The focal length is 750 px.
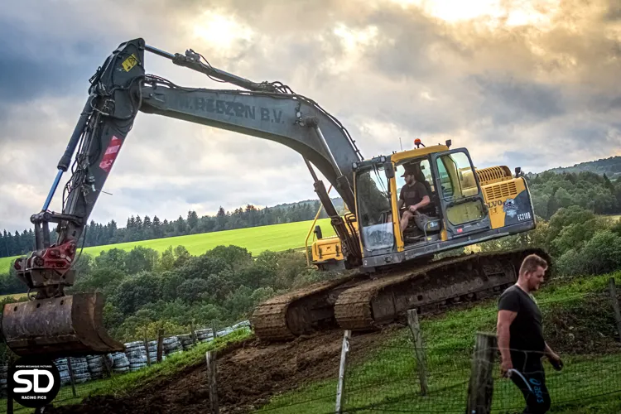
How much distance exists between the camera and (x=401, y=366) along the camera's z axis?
11.3 meters

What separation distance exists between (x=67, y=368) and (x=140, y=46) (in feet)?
58.1

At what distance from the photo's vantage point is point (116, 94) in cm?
1296

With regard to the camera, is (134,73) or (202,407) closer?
(202,407)

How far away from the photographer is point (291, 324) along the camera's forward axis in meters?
15.5

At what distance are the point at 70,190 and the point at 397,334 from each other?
20.1ft

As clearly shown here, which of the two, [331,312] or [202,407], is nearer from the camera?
[202,407]

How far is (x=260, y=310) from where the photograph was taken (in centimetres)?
1592

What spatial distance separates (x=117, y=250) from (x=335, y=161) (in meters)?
65.7

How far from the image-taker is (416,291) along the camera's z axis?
15117mm

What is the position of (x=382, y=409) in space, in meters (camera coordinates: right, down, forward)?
(0.86, 2.40, 8.86)

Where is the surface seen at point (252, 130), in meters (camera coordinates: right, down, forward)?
(-1.15, -1.54, 14.98)

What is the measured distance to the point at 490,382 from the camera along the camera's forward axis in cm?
656

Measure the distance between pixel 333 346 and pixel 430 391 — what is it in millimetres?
3925

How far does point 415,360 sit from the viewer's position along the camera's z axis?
11.3 metres

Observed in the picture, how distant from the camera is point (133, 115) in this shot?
13109mm

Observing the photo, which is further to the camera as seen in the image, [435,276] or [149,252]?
[149,252]

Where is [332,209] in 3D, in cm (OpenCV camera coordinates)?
(48, 5, 1639)

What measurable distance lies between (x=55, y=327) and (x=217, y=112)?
18.1 ft

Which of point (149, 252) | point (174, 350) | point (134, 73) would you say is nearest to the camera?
point (134, 73)

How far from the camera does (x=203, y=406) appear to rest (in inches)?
443

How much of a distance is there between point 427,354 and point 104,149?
20.6ft

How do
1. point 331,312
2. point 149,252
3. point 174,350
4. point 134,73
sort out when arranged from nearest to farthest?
point 134,73 < point 331,312 < point 174,350 < point 149,252
